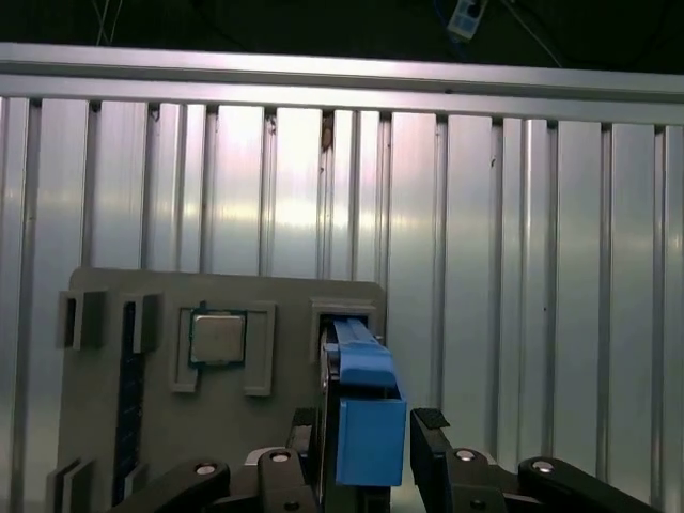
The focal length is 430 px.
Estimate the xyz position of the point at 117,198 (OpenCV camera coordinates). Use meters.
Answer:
(-0.152, -0.043, 0.288)

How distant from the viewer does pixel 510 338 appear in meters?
0.30

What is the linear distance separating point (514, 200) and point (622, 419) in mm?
173

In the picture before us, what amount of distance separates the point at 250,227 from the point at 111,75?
145 millimetres

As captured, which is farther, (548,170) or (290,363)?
(548,170)

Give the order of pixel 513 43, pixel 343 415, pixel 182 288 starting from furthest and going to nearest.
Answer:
pixel 513 43, pixel 182 288, pixel 343 415

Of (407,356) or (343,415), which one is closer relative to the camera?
(343,415)

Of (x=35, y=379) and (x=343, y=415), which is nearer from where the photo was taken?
(x=343, y=415)

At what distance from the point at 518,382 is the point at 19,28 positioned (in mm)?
1458

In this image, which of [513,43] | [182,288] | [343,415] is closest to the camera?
[343,415]

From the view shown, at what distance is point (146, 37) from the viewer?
1.13m

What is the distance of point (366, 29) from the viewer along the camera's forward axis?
1.14 metres

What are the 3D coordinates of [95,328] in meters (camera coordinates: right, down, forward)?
(-0.155, 0.043, 0.268)

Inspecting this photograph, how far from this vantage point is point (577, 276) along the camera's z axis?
0.30 metres

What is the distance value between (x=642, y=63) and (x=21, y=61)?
1.48 m

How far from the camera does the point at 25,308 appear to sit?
283mm

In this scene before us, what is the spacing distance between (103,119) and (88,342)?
0.495 feet

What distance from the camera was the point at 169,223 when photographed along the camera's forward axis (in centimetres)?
28.9

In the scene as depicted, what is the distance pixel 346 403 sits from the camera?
0.13 meters

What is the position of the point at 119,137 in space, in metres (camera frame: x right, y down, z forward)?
(-0.151, -0.085, 0.289)

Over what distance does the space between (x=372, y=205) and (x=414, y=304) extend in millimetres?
74

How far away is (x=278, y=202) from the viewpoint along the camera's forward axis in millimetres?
292

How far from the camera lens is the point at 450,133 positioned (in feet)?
0.98
